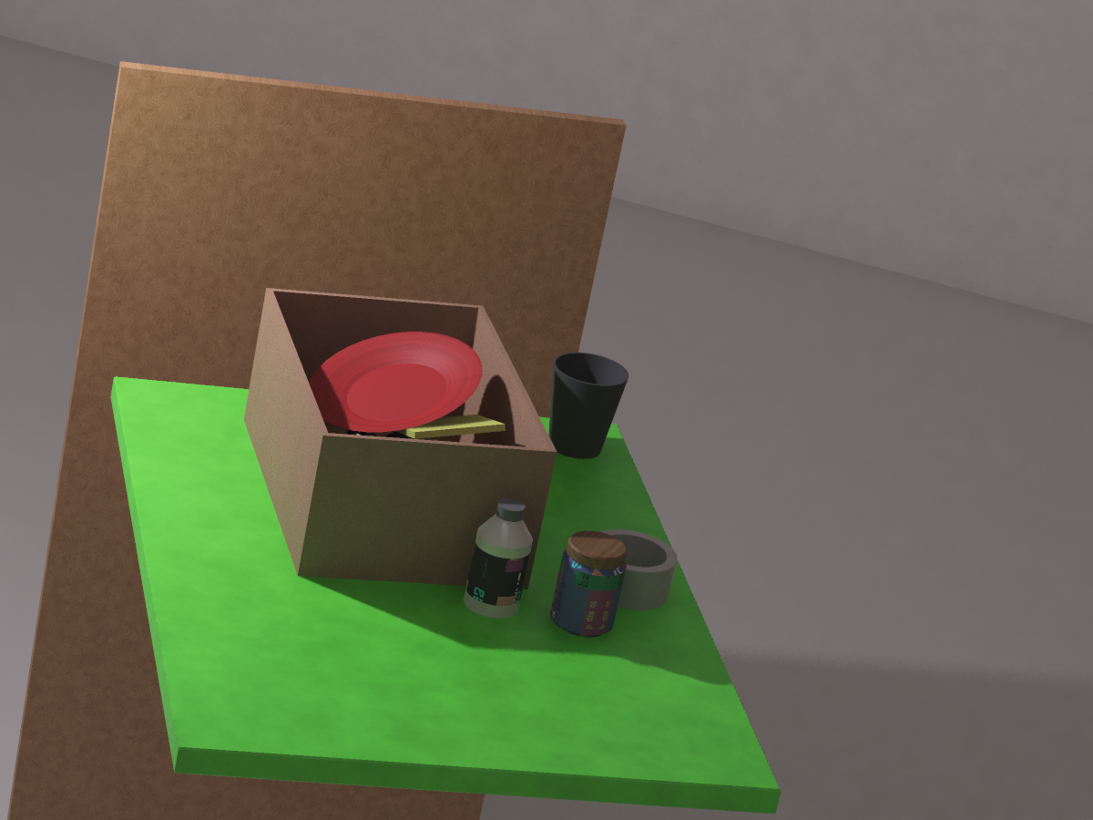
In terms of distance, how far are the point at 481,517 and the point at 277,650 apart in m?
0.304

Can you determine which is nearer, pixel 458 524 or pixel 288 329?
pixel 458 524

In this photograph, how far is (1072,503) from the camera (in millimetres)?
6566

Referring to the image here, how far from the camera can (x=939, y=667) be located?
231.18 inches

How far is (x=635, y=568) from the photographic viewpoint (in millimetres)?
3969

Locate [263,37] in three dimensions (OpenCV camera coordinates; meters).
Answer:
(-0.594, -0.781, 7.589)

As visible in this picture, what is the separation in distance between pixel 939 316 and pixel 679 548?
138.4 centimetres

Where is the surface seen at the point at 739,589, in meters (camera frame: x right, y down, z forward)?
(0.319, 0.297, 5.992)

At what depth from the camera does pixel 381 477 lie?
387.6 centimetres

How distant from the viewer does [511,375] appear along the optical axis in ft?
13.383

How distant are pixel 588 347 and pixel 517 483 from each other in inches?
113.58

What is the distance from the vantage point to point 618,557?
152.46 inches

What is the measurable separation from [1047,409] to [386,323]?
2.963m

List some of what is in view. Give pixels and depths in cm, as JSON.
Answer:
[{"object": "bottle", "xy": [499, 562], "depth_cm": 387.7}, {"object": "plate", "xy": [395, 381], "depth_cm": 410.6}]

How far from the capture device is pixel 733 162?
7.452 metres

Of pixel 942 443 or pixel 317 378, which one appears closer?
pixel 317 378

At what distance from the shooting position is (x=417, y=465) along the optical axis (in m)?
3.880
